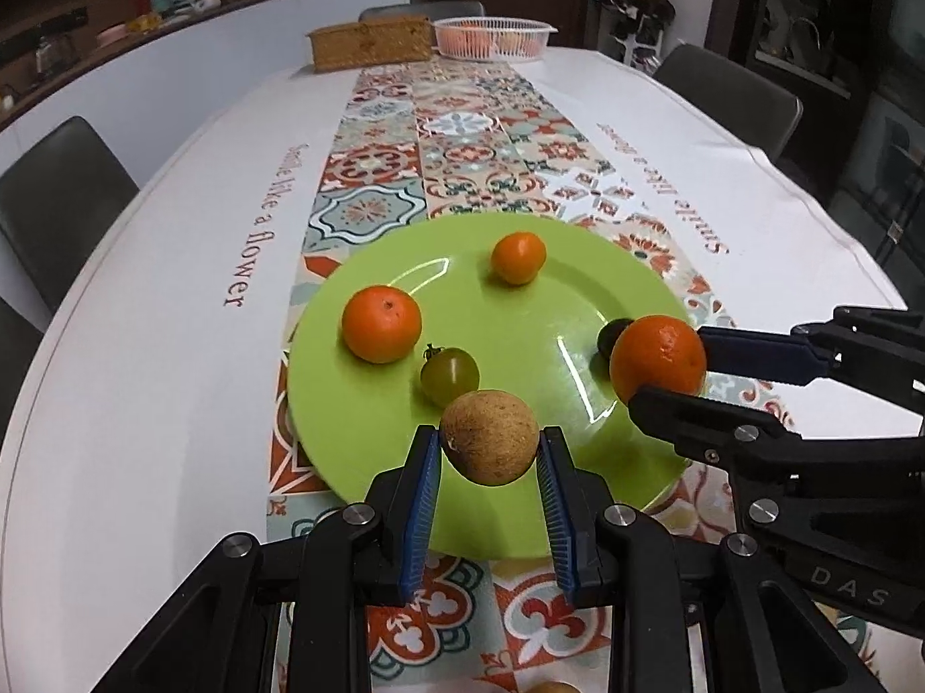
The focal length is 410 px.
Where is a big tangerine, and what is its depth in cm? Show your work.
Pixel: (383, 318)
Edge pixels: (341, 324), (421, 324)
Size in pixels = 421 − 341 = 80 px
Real size ≈ 4.1 cm
Depth = focal length × real size / size in pixels = 410 × 4.1 / 80 = 21.0 cm
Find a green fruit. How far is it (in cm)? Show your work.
Pixel: (450, 372)
Edge pixels: (420, 374), (479, 381)
Size in pixels = √((479 − 420)² + (381 − 374)²) = 59 px
Real size ≈ 2.8 cm
Depth = focal length × real size / size in pixels = 410 × 2.8 / 59 = 19.5 cm
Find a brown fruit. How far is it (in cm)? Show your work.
Pixel: (487, 429)
Edge pixels: (440, 437), (538, 437)
Size in pixels = 538 − 440 = 98 px
Real size ≈ 2.7 cm
Depth = focal length × real size / size in pixels = 410 × 2.7 / 98 = 11.3 cm
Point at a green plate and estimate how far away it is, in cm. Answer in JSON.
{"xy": [532, 336], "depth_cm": 23.1}
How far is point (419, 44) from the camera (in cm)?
69.1
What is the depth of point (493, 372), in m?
0.214
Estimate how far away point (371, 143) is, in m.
0.415
